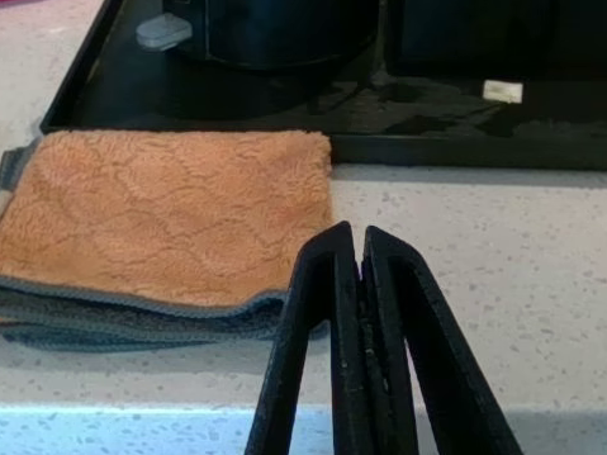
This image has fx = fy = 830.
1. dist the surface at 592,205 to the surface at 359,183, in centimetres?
11.0 cm
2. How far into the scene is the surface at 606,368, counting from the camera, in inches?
12.2 in
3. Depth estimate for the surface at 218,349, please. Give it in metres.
0.308 m
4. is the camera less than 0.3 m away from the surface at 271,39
No
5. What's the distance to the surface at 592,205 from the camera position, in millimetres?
397 mm
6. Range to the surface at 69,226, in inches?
13.3 in
